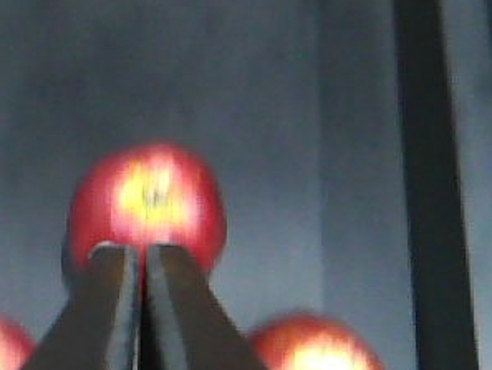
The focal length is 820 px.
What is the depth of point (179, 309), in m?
0.096
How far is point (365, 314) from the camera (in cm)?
41.6
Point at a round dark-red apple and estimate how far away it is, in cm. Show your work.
Position in the image: (146, 193)
Edge pixels: (73, 200), (223, 209)
Apparent span = √((223 − 73)² + (209 − 200)²) = 150 px
True span ≈ 6.9 cm
Depth = focal length × true span ÷ apparent span = 820 × 6.9 ÷ 150 = 37.7 cm
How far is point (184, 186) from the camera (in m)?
0.365
